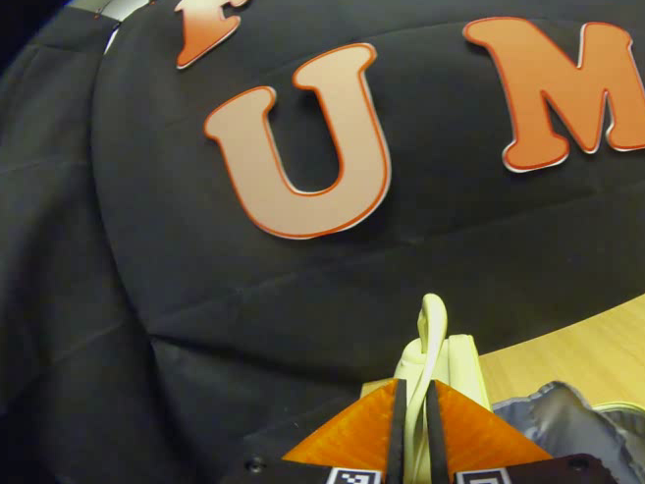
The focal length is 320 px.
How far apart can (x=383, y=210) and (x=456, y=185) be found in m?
0.130

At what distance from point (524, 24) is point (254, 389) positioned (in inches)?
39.63

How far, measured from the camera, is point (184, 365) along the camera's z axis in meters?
0.678

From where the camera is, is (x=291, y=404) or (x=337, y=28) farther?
(x=291, y=404)

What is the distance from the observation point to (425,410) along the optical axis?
104mm

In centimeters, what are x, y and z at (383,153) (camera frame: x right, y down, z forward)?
(9.0, -15.9, 47.2)

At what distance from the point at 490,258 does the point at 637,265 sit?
363 mm

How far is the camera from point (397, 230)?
51.1 centimetres

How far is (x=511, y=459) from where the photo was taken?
5.8 centimetres

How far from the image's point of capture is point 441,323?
0.477ft

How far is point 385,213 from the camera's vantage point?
0.507 meters

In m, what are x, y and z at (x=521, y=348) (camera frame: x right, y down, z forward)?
(0.395, 0.253, 0.514)

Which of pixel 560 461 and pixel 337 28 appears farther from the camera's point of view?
pixel 337 28

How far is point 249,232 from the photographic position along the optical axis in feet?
1.892

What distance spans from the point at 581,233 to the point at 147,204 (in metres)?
0.886

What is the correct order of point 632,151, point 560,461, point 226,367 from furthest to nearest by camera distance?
point 226,367 > point 632,151 > point 560,461

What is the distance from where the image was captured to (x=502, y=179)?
0.440 meters
